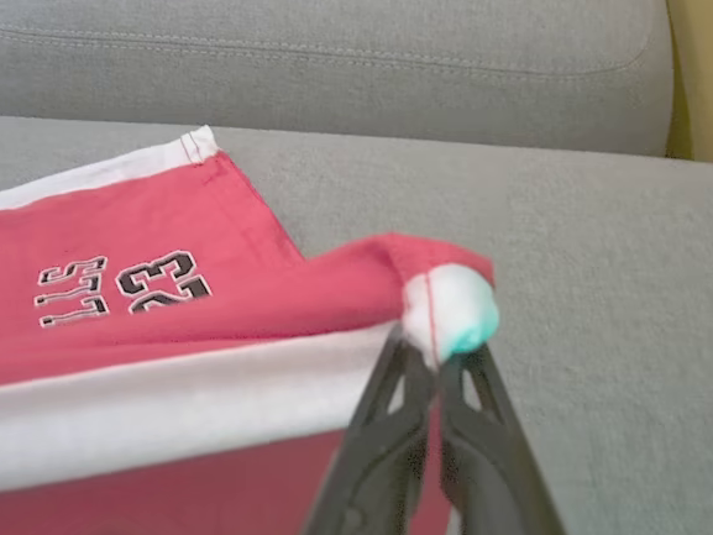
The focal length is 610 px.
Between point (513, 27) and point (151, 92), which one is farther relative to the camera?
point (151, 92)

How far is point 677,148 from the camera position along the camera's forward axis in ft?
1.622

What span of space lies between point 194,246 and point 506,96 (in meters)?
0.255

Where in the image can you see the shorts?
(6, 347)

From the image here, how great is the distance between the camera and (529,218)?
290 millimetres

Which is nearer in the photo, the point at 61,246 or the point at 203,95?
the point at 61,246

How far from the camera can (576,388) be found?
228mm

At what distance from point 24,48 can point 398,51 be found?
0.276 meters

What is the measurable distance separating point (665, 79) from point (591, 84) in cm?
6.9

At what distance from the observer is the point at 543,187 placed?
0.307m

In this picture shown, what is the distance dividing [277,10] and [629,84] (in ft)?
0.840

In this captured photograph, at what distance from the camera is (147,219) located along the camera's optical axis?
11.33 inches

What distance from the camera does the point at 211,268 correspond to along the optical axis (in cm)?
26.0

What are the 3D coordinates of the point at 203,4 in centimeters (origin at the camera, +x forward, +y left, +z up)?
(45.2, 10.7, 18.6)

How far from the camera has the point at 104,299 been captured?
9.84 inches

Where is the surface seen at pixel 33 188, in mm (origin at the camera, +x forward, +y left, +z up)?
(314, 154, 38)

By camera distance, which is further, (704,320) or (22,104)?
(22,104)

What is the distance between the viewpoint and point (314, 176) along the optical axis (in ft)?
1.032
